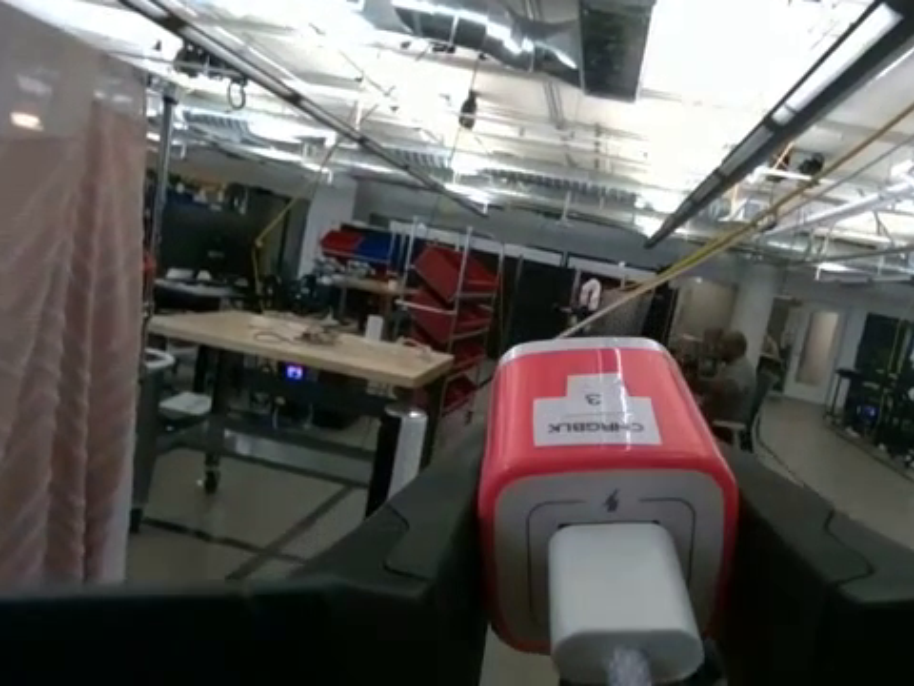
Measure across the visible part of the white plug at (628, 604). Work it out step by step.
Real span ≈ 1.6 cm
Edge pixels: (549, 604), (690, 604)
Span in the image = 690 - 549 = 141 px
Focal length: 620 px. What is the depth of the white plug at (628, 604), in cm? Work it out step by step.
Depth = focal length × real span / span in the image = 620 × 1.6 / 141 = 7.0 cm
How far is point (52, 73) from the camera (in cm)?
101.3
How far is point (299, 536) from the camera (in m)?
3.08
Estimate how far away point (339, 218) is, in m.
4.70
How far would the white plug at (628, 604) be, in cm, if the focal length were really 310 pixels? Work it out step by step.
Depth = focal length × real span / span in the image = 310 × 1.6 / 141 = 3.5 cm
